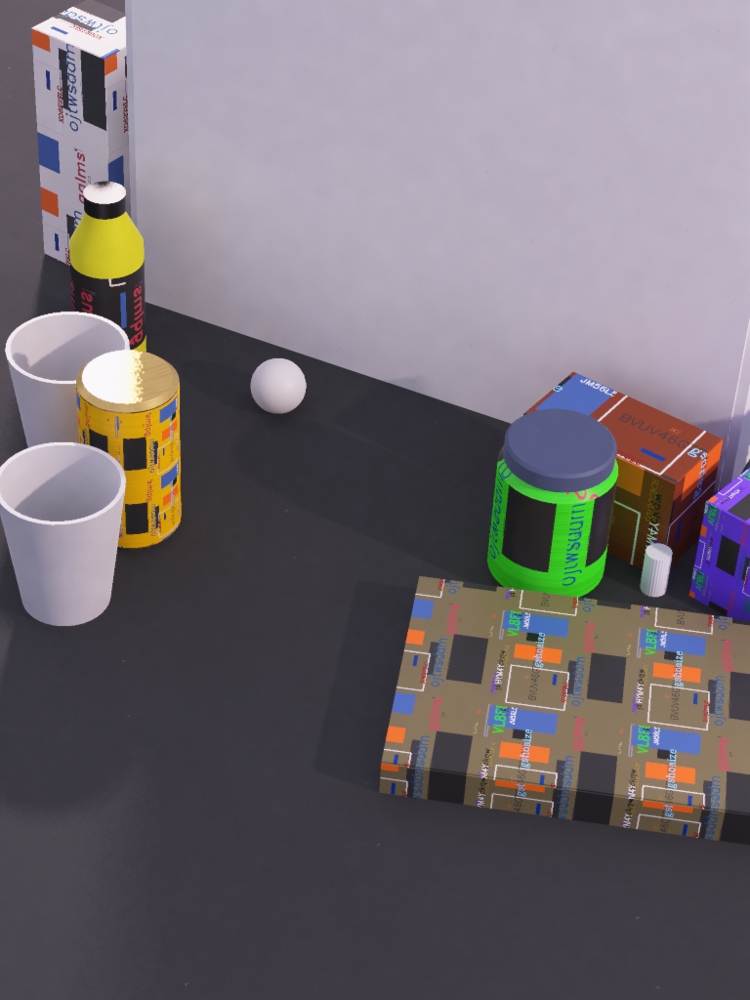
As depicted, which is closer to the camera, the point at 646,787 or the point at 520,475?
the point at 646,787

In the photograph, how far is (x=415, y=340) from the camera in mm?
1610

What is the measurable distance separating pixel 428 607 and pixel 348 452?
0.20 metres

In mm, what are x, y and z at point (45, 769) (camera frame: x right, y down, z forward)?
(-197, 160, 1330)

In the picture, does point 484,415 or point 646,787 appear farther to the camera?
point 484,415

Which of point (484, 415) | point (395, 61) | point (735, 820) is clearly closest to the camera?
point (735, 820)

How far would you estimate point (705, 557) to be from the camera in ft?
4.75

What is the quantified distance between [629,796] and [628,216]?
0.40m

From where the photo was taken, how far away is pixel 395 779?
131.9 cm

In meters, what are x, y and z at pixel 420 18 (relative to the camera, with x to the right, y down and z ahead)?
(0.030, -0.314, 1.453)

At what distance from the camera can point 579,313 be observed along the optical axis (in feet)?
5.02

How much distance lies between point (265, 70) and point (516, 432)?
1.051ft

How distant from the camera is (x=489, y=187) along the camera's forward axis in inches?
59.22

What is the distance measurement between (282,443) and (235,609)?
0.583 feet

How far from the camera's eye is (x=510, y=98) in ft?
4.78

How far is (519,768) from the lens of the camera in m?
1.31

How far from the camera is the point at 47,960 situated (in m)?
1.22
